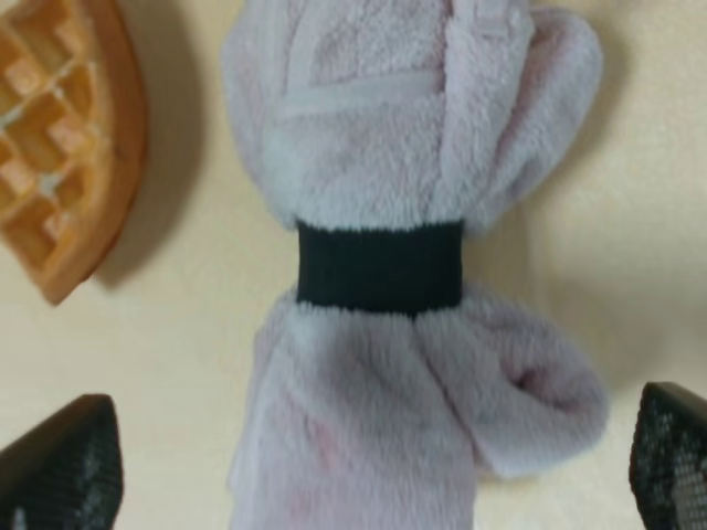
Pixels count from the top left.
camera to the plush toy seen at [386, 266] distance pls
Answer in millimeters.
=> About 173 mm.
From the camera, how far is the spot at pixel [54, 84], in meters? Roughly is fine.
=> Roughly 0.21 m.
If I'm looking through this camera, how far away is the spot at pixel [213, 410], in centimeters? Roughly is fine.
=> Roughly 25 cm.
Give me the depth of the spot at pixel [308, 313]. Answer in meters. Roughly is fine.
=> 0.18 m or so.
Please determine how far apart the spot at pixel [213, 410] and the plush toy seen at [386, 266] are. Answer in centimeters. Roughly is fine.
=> Roughly 11 cm.
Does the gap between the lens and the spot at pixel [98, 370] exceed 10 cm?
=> yes
